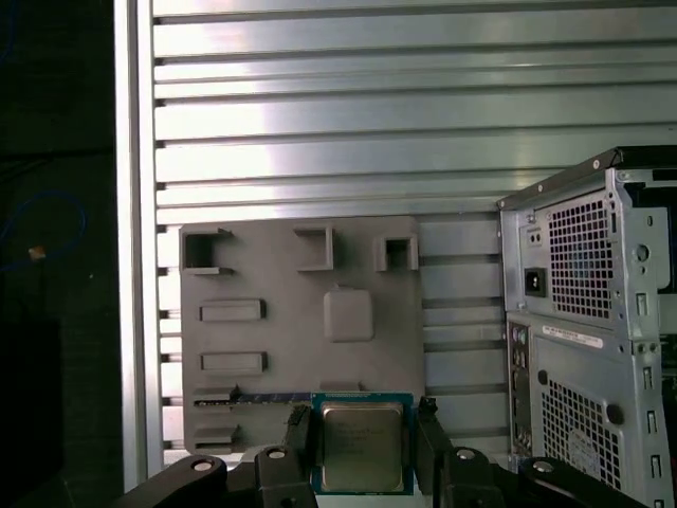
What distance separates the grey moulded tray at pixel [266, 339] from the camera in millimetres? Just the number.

380

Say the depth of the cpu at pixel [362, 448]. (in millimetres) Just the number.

149

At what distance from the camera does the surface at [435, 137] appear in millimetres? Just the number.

393

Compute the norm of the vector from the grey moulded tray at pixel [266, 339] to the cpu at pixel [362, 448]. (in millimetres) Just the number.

242

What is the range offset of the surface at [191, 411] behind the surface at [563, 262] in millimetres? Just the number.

76

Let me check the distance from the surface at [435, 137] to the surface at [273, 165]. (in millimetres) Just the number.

154

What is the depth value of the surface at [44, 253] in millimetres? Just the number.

1252

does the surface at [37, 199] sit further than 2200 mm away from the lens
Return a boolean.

False

